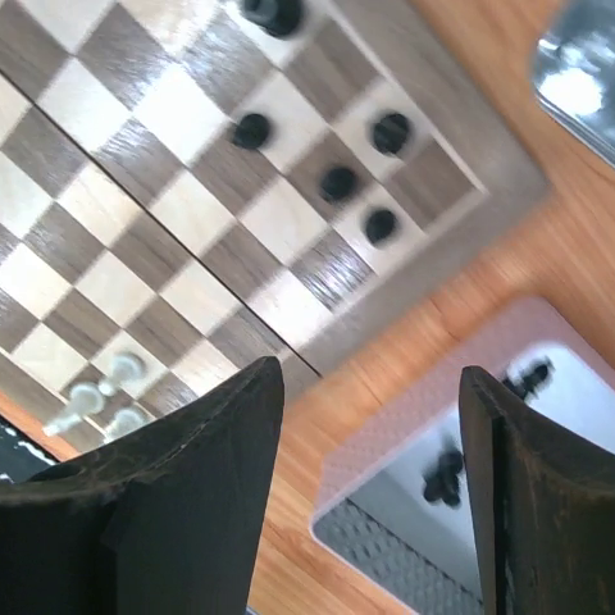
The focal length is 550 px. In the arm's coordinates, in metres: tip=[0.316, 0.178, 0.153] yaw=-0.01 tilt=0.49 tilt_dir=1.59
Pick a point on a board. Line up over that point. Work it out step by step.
Board: at (467, 123)
Spot straight below the gripper: (383, 252)
Offset right in the image ~ 0.036 m
Offset up in the image ~ 0.055 m
Image right, in the arm's axes = (cos(yaw), sin(yaw)) = (cos(-0.01), sin(-0.01)) = (1.000, -0.010)
Image up, in the arm's axes = (-sin(yaw), cos(yaw)) = (0.010, 1.000)
Move = offset right * image right + offset up * image up = 0.036 * (1.000, -0.010) + 0.055 * (0.010, 1.000) = (0.037, 0.055) m
Target = tip + move = (0.316, 0.178) + (0.037, 0.055) = (0.353, 0.233) m
Distance to move = sqrt(0.037**2 + 0.055**2) = 0.066 m
Lined up before moving (within 0.02 m)? 0.066 >= 0.02, so no
